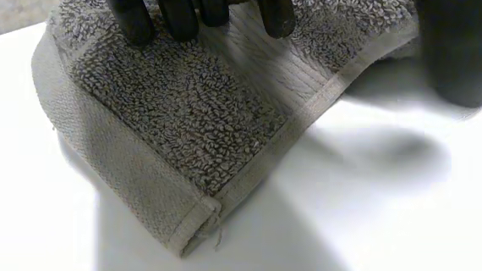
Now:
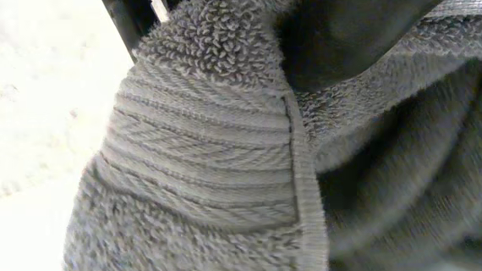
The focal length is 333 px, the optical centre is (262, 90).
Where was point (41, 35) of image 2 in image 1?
out of view
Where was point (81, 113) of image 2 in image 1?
out of view
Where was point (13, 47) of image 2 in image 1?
out of view
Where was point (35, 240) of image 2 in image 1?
[28, 67]
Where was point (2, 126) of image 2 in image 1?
out of view
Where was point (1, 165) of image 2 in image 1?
out of view
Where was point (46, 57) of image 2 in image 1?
out of view
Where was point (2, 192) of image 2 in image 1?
out of view
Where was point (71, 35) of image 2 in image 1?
out of view
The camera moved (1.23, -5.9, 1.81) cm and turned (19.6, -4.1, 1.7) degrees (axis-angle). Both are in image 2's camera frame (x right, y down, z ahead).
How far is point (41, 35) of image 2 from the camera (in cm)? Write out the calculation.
In image 1: out of view, so can't triangulate
Estimated depth ≈ 54.3 cm
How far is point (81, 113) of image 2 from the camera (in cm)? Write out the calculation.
In image 1: out of view, so can't triangulate
Estimated depth ≈ 57.3 cm
